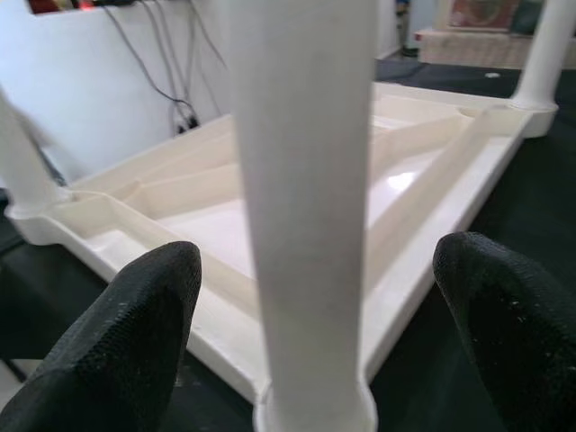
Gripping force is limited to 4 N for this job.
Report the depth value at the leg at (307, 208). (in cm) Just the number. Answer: 7.9
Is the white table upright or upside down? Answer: It looks upside down, with its posts pointing up.
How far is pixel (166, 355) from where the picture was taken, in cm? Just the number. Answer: 7.3
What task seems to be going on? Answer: The gripper seems to be reaching for or about to grasp a white post, perhaps to assemble or take apart a small table.
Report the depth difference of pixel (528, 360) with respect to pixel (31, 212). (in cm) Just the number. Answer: -24.5
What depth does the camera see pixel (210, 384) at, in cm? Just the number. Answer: 18.2
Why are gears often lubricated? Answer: Lubrication reduces friction and wear between the teeth.
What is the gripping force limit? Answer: 4 N
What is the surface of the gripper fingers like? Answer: The dark fingers have a rough, grainy texture.
